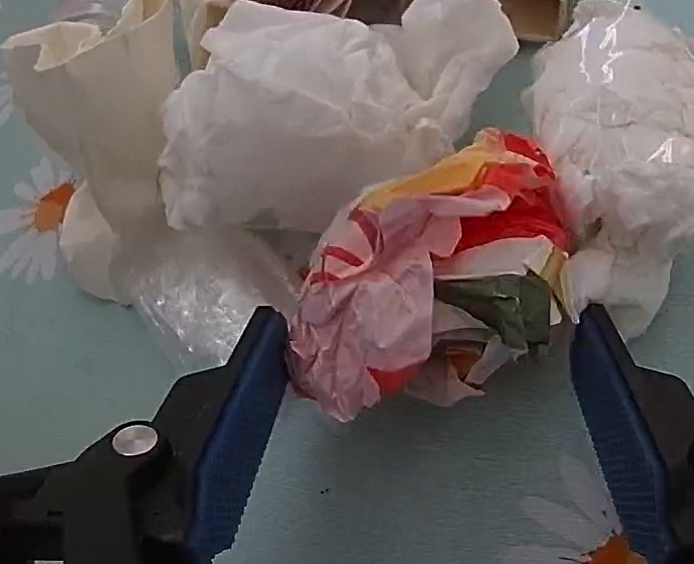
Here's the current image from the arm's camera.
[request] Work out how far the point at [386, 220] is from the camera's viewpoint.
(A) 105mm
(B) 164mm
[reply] A
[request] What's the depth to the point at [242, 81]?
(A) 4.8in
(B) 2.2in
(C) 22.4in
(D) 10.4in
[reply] A
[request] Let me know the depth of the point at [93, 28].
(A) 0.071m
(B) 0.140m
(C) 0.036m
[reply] B
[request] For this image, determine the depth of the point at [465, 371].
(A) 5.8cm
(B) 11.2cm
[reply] B
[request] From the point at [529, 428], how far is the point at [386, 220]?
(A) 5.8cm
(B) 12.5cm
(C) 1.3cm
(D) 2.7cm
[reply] A
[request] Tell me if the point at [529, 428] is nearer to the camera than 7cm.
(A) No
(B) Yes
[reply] A
